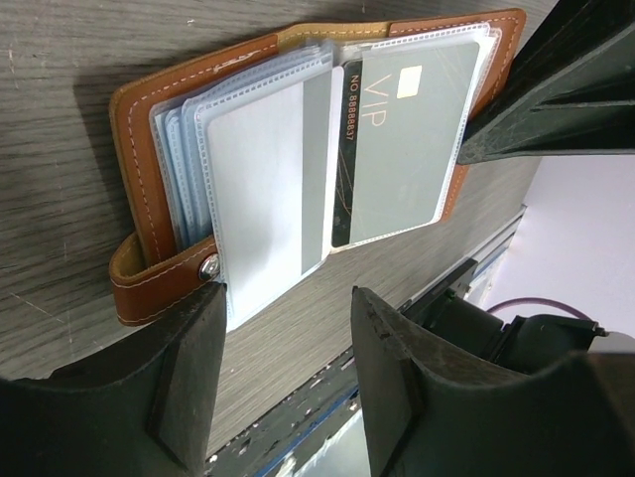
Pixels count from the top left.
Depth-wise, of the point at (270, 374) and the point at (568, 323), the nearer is the point at (270, 374).
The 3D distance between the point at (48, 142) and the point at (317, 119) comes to 3 in.
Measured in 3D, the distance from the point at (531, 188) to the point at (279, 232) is 23 in.
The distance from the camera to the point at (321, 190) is 6 in.
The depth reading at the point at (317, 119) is 6 in.
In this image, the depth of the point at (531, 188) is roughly 25 in.
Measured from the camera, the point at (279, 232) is 6 in away.
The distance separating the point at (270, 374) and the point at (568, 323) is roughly 11 in.
